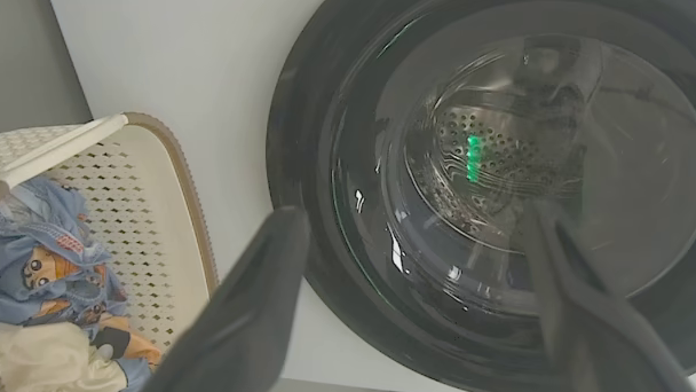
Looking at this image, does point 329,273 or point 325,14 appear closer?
point 325,14

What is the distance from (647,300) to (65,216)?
51.0 centimetres

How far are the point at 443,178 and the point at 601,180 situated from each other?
14.8cm

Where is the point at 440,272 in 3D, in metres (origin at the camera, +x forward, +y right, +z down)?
(0.574, 0.092, 0.076)

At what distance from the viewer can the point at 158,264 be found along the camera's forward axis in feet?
1.944

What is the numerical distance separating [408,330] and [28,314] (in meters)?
0.318

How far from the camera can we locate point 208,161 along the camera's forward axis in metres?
0.559

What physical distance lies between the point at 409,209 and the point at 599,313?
48.6 cm

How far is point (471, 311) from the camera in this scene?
1.854 ft

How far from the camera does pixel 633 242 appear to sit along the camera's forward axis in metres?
0.505

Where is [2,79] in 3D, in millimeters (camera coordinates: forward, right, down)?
(504, -288, -98)

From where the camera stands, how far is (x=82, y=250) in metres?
0.496

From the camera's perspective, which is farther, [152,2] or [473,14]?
[152,2]

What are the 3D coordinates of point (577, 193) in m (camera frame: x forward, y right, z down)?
(0.510, 0.212, 0.000)

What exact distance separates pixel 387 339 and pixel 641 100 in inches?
13.04

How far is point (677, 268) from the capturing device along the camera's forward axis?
1.598ft

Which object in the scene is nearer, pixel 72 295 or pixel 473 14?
pixel 473 14

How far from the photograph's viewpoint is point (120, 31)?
50.6cm

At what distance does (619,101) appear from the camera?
443 mm

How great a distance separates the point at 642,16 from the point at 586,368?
14.20 inches

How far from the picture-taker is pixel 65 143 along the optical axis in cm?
39.4
